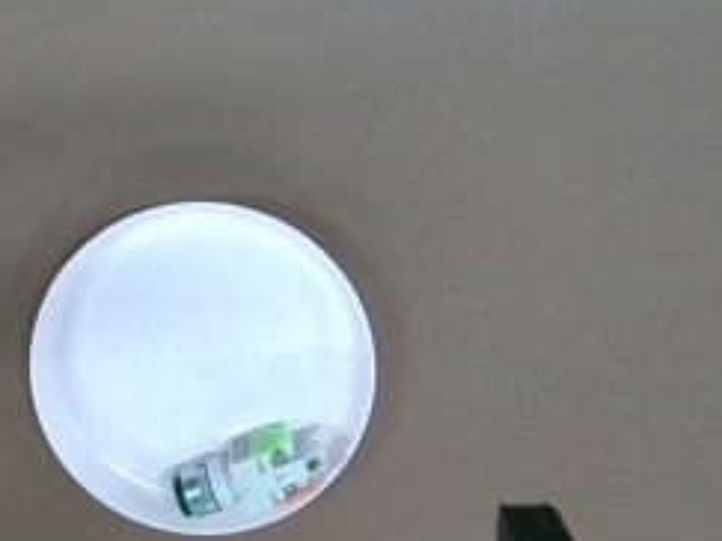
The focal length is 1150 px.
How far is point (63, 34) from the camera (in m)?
0.606
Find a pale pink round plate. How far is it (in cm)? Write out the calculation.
Location: (141, 331)
Edge pixels: (31, 370), (375, 370)
Size in the image = 375 - 31 = 344 px
True size ~ 18.3 cm
Depth = focal length * true size / size in the image = 1150 * 18.3 / 344 = 61.2 cm
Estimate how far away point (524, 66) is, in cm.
60.0
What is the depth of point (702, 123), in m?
0.601
